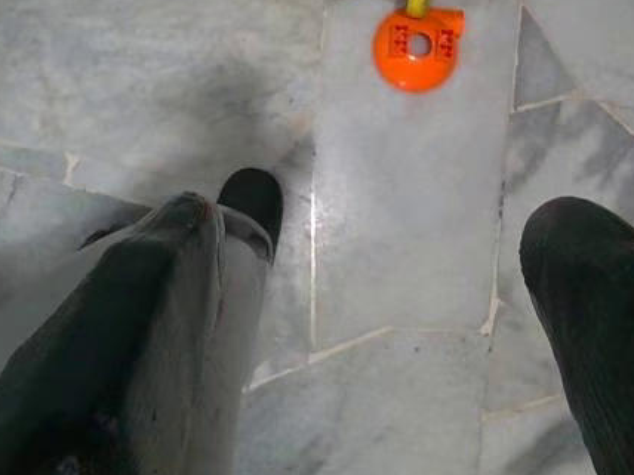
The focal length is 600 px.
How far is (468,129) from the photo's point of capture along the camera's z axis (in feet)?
2.076

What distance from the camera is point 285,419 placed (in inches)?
25.74

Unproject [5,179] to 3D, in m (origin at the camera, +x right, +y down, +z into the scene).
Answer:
(-0.318, -0.059, 0.612)

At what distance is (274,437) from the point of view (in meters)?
0.655

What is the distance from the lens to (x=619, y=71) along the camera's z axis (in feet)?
2.097

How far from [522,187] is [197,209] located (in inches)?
23.67

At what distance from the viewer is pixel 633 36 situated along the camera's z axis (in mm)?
635

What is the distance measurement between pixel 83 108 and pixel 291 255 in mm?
261

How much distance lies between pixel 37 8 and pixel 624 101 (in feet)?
2.060

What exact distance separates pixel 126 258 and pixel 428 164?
1.914 ft

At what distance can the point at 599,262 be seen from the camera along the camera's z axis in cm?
7.8

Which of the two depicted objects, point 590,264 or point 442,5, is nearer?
point 590,264

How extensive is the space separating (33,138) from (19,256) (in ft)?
0.400

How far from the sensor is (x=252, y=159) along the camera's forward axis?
62.5cm

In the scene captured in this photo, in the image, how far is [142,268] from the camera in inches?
2.84

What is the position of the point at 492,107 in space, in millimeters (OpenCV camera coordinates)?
(187, -139, 632)

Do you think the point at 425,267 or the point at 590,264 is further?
the point at 425,267

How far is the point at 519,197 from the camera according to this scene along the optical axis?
2.117ft

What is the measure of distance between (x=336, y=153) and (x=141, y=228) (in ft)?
1.812

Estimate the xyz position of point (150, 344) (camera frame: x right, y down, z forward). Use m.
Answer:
(-0.018, 0.011, 0.065)
